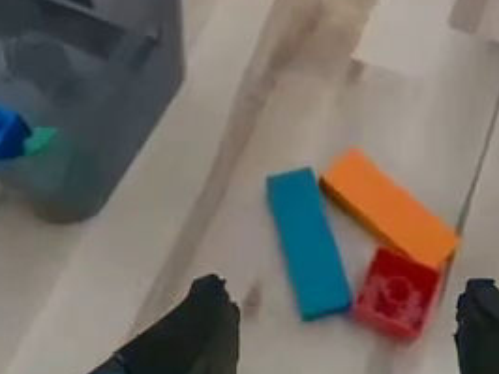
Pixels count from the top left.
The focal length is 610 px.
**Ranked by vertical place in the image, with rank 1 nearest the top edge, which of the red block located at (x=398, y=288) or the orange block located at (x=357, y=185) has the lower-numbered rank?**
the orange block

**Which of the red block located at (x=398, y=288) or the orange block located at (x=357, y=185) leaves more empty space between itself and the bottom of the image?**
the orange block

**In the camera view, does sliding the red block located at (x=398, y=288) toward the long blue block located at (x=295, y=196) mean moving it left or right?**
left

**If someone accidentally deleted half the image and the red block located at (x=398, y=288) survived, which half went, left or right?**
left

